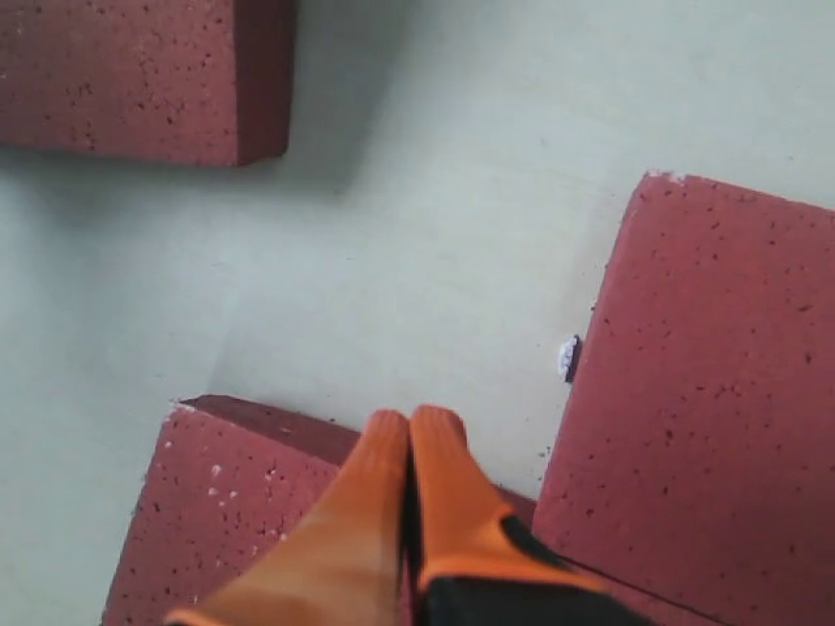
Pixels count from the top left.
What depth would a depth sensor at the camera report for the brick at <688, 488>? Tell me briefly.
It's 7.3 inches away.

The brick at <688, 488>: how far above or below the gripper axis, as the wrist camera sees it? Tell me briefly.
I'd say 1.9 inches down.

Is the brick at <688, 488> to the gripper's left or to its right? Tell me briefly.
Right, I think.

